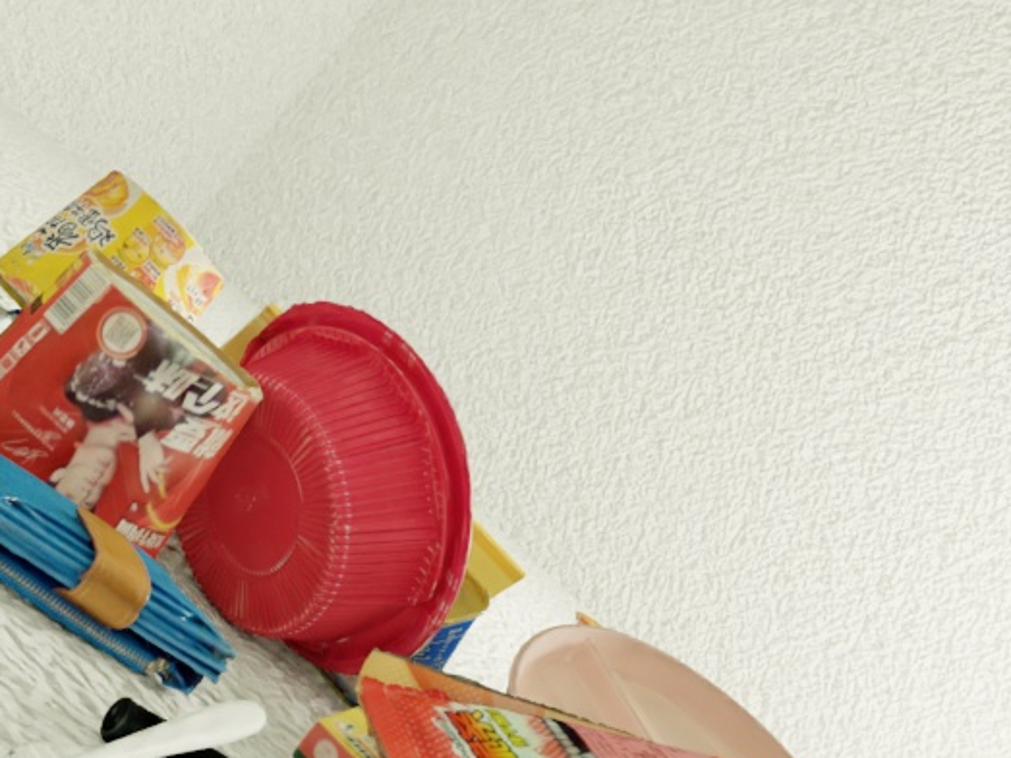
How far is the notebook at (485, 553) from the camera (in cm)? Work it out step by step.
Endpoints: (251, 316), (492, 604)
Actual span ≈ 21.3 cm
Span in the image = √((492 − 251)² + (604 − 316)²) = 376 px
Focal length ≈ 1770 px
Depth = focal length × actual span / span in the image = 1770 × 21.3 / 376 = 100.3 cm
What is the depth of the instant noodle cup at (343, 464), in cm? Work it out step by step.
Endpoints: (324, 301), (326, 671)
Actual span ≈ 18.8 cm
Span in the image = √((326 − 324)² + (671 − 301)²) = 370 px
Depth = focal length × actual span / span in the image = 1770 × 18.8 / 370 = 89.9 cm
